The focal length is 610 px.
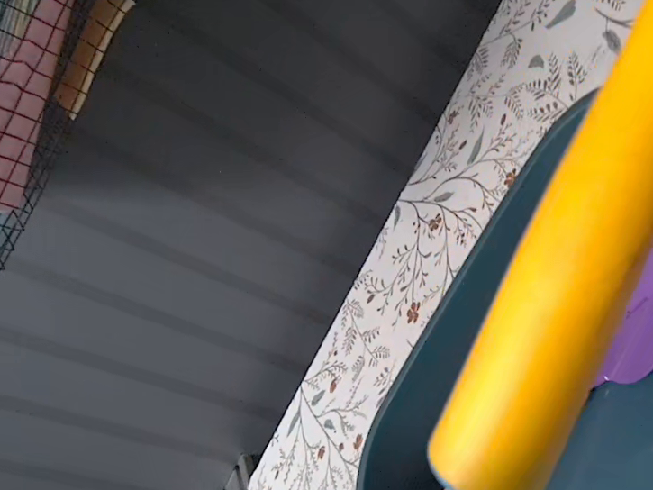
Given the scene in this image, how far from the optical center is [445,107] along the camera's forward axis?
602 mm

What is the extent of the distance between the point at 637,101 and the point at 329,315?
54.4 centimetres

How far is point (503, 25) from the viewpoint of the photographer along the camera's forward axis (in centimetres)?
54.5

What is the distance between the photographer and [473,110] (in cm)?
53.1

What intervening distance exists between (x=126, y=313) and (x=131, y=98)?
16.5 centimetres

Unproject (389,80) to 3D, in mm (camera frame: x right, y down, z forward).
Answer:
(63, -140, 582)

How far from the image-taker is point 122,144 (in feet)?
1.79

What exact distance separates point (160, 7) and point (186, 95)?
0.06 metres

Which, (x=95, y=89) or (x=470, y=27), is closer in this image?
(x=95, y=89)

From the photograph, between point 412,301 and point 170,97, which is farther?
point 170,97

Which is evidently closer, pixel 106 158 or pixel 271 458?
pixel 106 158

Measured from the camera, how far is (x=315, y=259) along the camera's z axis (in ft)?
1.98

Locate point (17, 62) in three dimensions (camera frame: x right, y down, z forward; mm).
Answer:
(-152, -87, 399)

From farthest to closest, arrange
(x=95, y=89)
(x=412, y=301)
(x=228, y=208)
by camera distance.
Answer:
(x=228, y=208), (x=95, y=89), (x=412, y=301)

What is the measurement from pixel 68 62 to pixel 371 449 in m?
0.27

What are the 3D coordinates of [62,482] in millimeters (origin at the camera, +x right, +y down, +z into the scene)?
(-223, 202, 620)

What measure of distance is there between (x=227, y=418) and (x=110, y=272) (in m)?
0.17

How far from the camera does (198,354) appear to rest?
608mm

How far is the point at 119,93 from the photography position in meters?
0.54

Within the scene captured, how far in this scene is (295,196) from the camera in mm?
583

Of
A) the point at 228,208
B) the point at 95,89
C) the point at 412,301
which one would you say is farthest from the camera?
the point at 228,208

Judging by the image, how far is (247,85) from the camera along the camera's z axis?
1.820ft

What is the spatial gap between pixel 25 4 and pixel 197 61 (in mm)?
163
